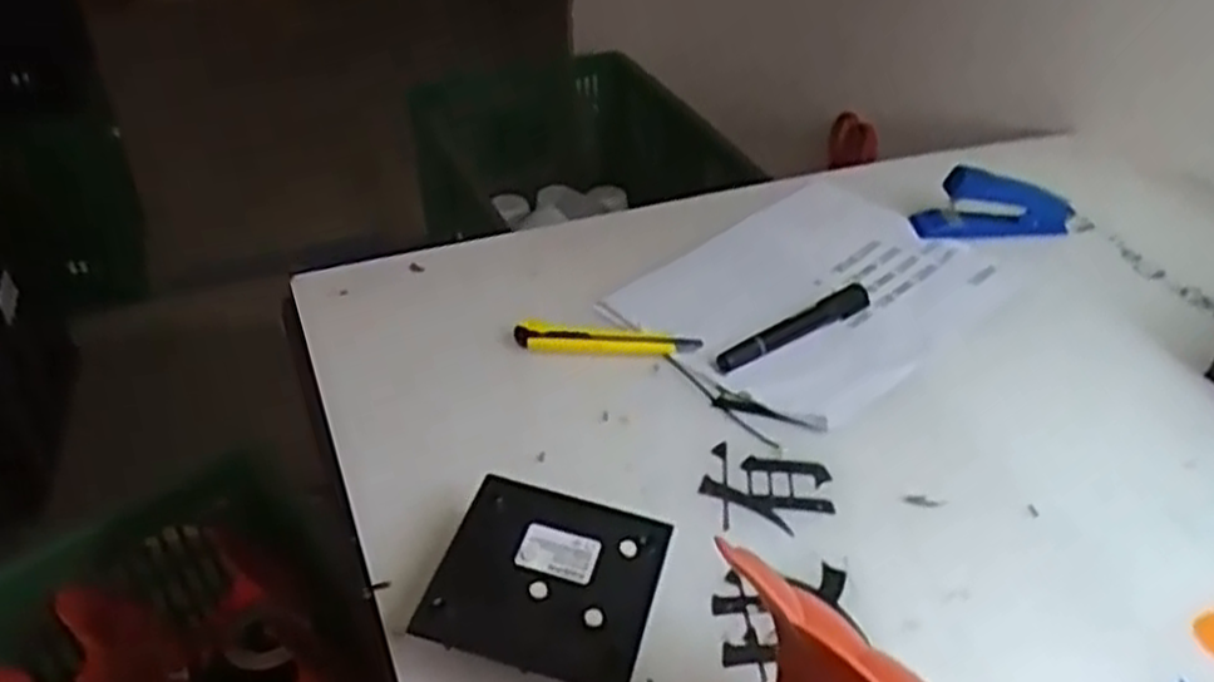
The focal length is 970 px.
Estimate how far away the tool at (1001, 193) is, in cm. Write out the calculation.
Opposite edges: (910, 215), (1074, 214)
Physical size parallel to the image plane ≈ 14.1 cm
Size in pixels = √((1074 − 910)² + (215 − 214)²) = 164 px
Depth = focal length × physical size ÷ size in pixels = 970 × 14.1 ÷ 164 = 83.4 cm
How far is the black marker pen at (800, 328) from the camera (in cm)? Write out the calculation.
Opposite edges: (716, 367), (868, 292)
Physical size parallel to the image plane ≈ 12.2 cm
Size in pixels = √((868 − 716)² + (367 − 292)²) = 169 px
Depth = focal length × physical size ÷ size in pixels = 970 × 12.2 ÷ 169 = 70.0 cm
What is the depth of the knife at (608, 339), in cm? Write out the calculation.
Opposite edges: (513, 328), (701, 347)
Physical size parallel to the image plane ≈ 13.3 cm
Size in pixels = √((701 − 513)² + (347 − 328)²) = 189 px
Depth = focal length × physical size ÷ size in pixels = 970 × 13.3 ÷ 189 = 68.3 cm
